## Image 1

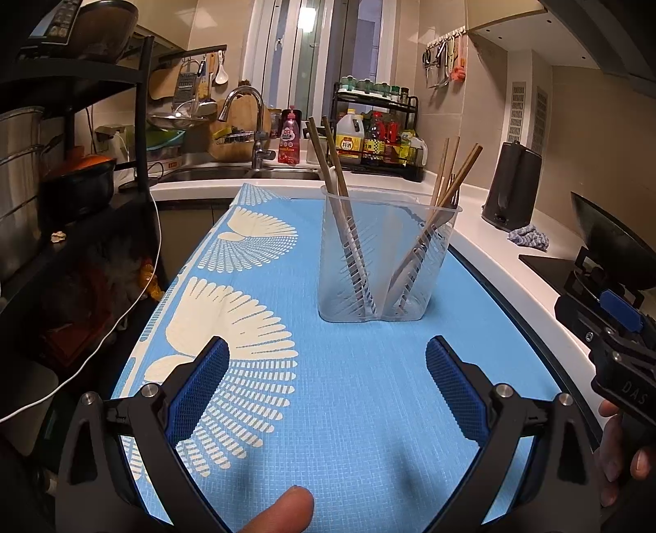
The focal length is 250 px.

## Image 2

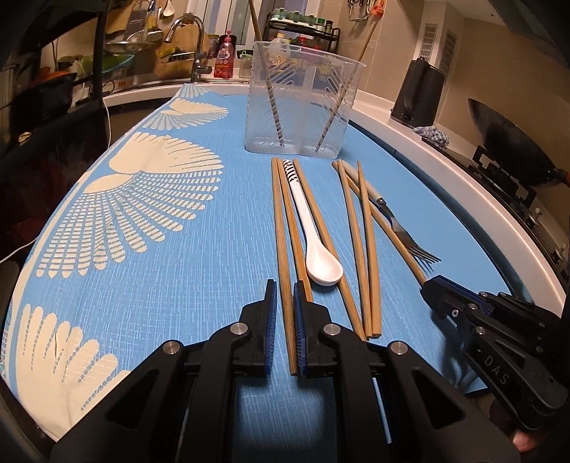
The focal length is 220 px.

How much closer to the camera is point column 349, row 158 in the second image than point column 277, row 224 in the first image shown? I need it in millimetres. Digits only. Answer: 204
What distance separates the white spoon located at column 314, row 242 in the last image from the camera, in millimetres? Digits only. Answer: 157
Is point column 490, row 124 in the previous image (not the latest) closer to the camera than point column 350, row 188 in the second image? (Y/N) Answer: N
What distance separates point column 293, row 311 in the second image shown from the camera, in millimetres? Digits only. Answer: 116
